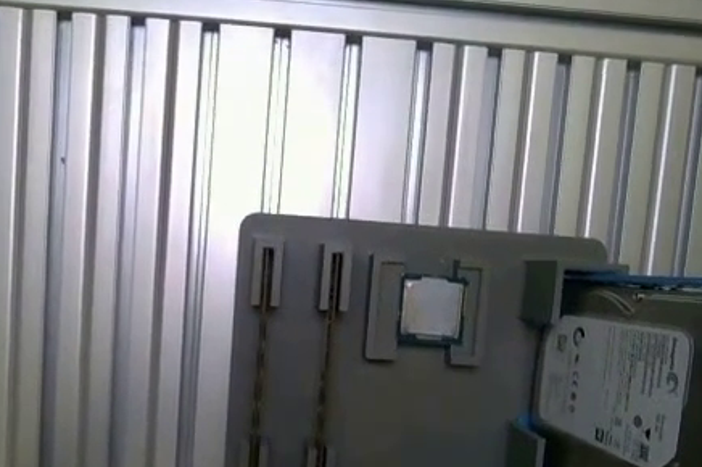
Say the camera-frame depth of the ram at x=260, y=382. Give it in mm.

349 mm

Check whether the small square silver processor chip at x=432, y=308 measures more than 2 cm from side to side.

Yep

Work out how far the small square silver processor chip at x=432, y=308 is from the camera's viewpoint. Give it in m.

0.34 m

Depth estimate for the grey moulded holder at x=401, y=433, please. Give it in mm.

357 mm

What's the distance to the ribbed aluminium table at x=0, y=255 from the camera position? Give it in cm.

35 cm

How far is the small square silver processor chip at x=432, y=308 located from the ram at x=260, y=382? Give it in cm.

10 cm

